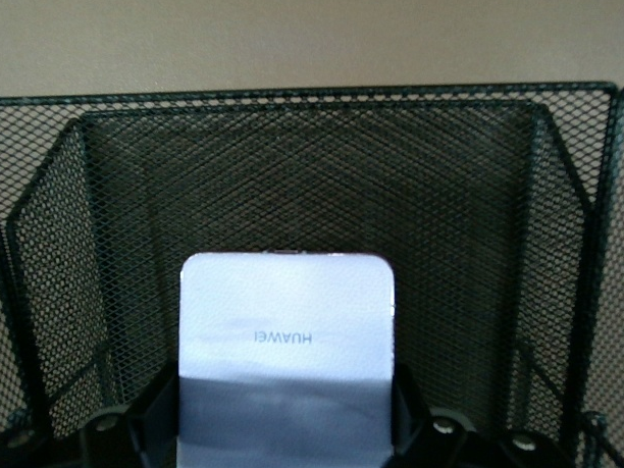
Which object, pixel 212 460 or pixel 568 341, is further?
pixel 568 341

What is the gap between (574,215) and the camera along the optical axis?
0.557 ft

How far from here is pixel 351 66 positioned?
0.203 m

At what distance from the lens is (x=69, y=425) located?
202 millimetres

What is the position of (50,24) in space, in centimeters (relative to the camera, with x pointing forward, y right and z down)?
(20.5, -13.6, -10.9)

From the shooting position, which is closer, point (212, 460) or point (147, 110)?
point (212, 460)

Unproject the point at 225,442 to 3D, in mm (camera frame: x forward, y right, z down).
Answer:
(136, -30, 72)

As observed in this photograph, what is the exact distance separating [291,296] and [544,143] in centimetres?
15.5

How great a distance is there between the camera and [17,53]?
20.9cm

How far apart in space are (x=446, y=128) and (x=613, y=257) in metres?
0.121

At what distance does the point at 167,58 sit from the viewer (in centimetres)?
20.6

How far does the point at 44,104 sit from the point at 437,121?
0.175 meters

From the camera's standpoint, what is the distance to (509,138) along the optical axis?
0.669 feet

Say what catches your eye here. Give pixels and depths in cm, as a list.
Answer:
- lilac-white phone (284, 366): 13.6 cm

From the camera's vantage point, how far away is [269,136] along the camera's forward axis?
0.688 ft

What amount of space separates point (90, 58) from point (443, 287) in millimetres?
228

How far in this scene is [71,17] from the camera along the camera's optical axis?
20.4cm
